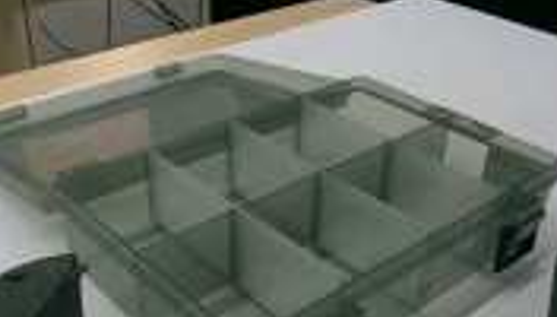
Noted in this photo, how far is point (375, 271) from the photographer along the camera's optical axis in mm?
242

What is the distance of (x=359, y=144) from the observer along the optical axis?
349mm

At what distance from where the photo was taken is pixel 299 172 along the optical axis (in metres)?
0.32

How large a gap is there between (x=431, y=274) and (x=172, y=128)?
20.8cm

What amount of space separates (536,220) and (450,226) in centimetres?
6.2

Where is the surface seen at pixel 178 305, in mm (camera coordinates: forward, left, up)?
(230, 34, -50)

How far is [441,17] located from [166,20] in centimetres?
165.2

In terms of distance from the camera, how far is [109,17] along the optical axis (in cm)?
215.8

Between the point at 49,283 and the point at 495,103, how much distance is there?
1.464ft

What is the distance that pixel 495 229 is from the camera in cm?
29.6

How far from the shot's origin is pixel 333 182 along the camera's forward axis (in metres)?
0.30

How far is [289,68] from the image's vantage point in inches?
20.78

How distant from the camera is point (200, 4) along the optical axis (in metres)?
2.15

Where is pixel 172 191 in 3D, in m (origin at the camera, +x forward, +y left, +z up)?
(0.310, 0.048, -0.015)

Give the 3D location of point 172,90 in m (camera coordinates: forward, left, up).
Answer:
(0.478, 0.073, 0.045)

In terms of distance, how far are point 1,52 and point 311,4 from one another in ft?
4.55

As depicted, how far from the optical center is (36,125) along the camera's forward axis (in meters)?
0.42
